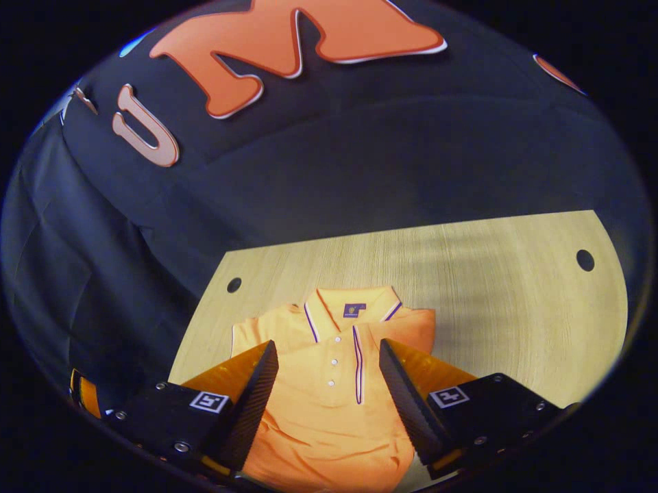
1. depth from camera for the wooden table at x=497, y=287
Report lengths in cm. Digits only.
26.4
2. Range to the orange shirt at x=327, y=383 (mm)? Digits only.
264
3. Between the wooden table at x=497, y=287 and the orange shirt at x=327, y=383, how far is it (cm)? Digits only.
30.5
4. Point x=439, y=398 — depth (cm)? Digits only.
6.0
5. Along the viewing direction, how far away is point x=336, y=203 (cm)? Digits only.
40.2
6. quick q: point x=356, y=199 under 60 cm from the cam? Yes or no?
Yes
